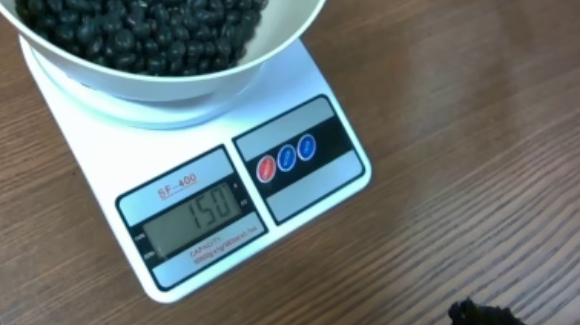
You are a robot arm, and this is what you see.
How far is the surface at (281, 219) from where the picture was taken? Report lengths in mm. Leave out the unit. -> 283
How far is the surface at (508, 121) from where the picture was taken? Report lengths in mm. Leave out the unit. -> 375
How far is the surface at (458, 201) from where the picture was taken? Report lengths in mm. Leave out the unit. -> 343
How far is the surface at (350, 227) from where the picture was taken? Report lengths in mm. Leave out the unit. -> 313
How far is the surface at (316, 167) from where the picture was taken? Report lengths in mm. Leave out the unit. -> 296
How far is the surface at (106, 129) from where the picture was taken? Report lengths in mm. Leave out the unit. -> 254
